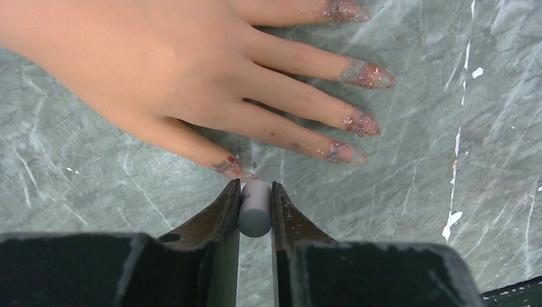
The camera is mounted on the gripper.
Left/right direction to push the grey cylinder to the nails: right.
Sliding the nails over to the grey cylinder would move it in the image in this vertical direction: down.
